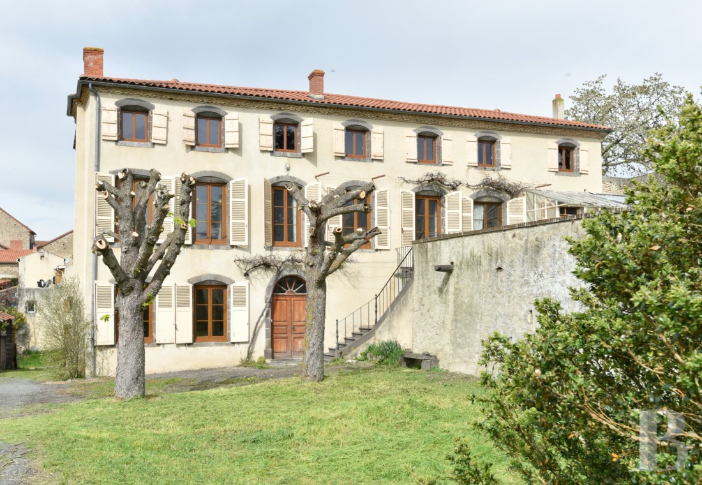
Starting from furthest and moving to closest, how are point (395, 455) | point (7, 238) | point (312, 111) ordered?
point (7, 238)
point (312, 111)
point (395, 455)

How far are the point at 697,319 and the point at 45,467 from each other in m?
6.42

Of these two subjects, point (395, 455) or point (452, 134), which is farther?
point (452, 134)

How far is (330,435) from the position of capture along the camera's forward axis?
764 centimetres

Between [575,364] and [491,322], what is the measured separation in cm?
951

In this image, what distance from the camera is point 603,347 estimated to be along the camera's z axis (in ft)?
8.48

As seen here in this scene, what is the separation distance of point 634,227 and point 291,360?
15477mm

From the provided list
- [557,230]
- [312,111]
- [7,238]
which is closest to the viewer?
[557,230]

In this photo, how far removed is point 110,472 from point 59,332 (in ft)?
37.6

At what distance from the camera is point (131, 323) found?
1084 centimetres

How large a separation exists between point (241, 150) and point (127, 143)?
310 cm

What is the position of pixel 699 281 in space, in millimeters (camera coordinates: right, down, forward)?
(1355, 150, 2359)

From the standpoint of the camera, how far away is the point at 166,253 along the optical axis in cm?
1145

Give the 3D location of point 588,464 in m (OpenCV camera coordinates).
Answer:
(1.07, 1.00, 2.73)

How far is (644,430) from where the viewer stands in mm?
2410

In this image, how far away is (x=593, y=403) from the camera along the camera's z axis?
262cm

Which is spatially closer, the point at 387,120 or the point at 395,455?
the point at 395,455

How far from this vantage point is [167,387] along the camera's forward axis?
1317cm

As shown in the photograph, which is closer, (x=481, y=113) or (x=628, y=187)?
(x=628, y=187)

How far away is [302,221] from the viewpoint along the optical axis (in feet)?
59.5

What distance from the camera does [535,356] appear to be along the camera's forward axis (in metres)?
2.79

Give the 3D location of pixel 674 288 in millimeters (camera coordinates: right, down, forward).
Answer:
(1155, 165, 2170)

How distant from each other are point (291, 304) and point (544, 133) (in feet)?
33.3
